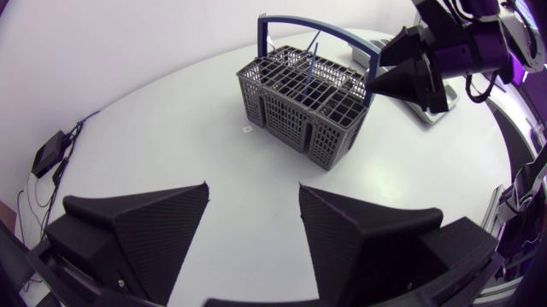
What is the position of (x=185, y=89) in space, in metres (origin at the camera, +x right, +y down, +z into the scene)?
(-0.235, -0.146, 0.519)

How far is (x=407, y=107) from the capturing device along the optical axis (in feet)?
1.362

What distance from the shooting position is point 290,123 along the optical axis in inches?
12.61

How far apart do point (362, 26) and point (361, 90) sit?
809 mm

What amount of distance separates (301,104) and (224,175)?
185mm

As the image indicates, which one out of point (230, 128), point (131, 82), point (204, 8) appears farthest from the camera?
point (131, 82)

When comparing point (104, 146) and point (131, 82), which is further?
point (131, 82)

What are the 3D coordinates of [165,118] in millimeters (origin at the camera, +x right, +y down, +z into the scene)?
(-258, -52, 451)

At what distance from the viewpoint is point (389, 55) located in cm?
21.2

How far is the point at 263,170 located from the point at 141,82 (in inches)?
21.58

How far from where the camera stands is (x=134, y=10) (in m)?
0.377

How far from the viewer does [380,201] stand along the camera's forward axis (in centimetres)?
28.5

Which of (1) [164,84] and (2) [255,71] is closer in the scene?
(2) [255,71]

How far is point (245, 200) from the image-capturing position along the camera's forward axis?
31.2 cm

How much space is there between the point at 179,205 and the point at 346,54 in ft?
2.220

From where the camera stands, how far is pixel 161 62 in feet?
1.809

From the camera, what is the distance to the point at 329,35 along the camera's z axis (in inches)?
26.74

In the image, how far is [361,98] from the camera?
0.269m

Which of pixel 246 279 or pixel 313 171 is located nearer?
pixel 246 279

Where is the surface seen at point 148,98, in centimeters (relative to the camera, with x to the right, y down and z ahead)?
(-36.5, -12.7, 51.6)

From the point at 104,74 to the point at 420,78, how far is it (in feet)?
2.550

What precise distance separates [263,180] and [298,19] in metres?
0.270

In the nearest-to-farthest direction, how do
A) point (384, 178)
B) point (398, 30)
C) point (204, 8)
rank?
point (384, 178) < point (204, 8) < point (398, 30)
